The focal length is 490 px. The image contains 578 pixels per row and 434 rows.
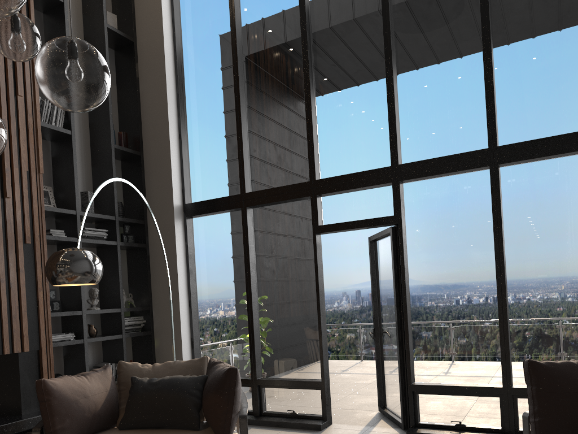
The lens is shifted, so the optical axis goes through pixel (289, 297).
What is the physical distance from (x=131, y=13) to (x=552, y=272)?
5472 millimetres

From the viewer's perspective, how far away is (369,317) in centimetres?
2303

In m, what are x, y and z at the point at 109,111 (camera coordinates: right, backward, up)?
(-1.99, -5.50, 2.07)

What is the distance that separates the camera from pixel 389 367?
5.21 m

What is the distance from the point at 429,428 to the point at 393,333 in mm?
982

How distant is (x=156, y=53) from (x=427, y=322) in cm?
434

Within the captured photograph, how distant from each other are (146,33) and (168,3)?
0.43 meters

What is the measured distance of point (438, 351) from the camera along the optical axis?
181 inches

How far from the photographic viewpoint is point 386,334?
524cm

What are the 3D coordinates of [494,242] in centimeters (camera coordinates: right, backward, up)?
(176, -423, 47)

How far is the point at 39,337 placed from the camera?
446cm

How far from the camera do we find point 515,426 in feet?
13.9

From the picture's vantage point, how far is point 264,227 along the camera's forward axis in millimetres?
5451

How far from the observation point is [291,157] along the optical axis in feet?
17.3

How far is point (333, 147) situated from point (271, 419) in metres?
2.91

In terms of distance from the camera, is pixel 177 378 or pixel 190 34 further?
pixel 190 34

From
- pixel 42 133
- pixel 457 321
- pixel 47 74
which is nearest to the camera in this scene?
pixel 47 74

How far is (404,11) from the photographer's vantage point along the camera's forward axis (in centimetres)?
464

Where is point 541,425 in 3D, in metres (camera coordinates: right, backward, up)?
(1.45, -2.84, -0.74)

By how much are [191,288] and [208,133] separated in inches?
71.8

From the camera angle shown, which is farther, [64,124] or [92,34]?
[92,34]

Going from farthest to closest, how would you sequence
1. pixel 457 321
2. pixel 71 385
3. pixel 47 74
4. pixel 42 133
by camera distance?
pixel 42 133 > pixel 457 321 > pixel 71 385 > pixel 47 74

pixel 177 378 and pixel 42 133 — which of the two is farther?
pixel 42 133
